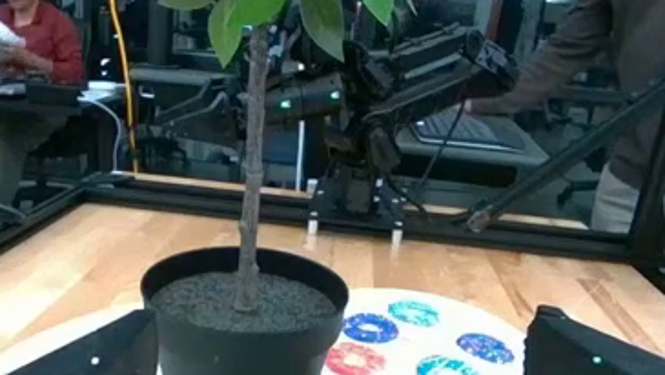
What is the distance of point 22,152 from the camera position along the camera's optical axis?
1.987 meters

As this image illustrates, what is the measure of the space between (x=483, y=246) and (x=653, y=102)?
25.9cm

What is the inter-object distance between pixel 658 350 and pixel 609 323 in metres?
0.053

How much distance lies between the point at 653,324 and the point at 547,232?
22.0 centimetres

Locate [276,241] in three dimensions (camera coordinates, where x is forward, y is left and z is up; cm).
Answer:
(71.2, 7.0, -6.6)

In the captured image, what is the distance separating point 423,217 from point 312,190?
161 millimetres

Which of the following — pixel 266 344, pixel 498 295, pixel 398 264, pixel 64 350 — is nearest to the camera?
pixel 64 350

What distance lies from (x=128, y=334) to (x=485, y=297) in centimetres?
58.4

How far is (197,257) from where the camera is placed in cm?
36.8

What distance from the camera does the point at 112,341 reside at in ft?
0.273

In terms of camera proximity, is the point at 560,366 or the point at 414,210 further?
the point at 414,210

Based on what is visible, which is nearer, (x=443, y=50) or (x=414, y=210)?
(x=443, y=50)

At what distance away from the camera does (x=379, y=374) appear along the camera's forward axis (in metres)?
0.423

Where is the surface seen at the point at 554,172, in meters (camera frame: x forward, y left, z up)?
(0.765, -0.277, 0.018)

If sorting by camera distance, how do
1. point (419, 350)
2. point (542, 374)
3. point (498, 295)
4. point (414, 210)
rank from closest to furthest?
point (542, 374), point (419, 350), point (498, 295), point (414, 210)

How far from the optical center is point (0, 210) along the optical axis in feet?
2.062

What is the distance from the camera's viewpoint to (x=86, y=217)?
0.702m

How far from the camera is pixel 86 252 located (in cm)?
60.7

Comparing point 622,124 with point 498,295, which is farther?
point 622,124

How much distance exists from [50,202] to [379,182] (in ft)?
1.328

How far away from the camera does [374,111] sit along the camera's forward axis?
2.323 ft

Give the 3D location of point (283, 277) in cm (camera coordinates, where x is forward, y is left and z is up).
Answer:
(38.4, 3.3, -6.0)

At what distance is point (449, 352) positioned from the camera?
46.0 cm
